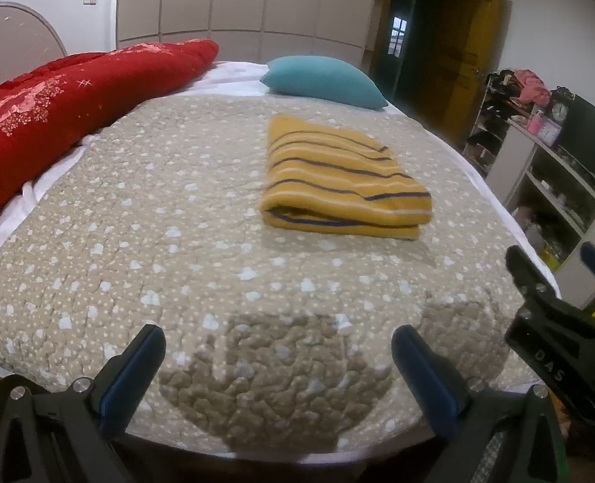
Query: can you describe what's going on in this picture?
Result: it's a bedroom seen from a robot or gripper camera, looking over a bed with a patterned beige cover. a folded yellow striped garment or cloth sits on the bed, with a teal pillow behind it and a bunched-up red quilt along the left. on the right there's a cluttered shelf unit, and dark gripper parts show along the bottom and right edges.
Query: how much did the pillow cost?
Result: can't tell from the photo.
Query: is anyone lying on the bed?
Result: no, there's nobody on the bed.
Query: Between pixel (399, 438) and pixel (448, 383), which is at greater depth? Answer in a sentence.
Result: The more distant is pixel (399, 438).
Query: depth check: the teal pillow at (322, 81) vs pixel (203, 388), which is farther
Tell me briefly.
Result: Looks like the teal pillow at (322, 81).
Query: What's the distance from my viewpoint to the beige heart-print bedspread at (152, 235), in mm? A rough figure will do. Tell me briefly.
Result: About 271 mm from the camera.
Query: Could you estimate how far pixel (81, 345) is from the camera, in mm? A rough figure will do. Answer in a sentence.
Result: That's 161 mm.
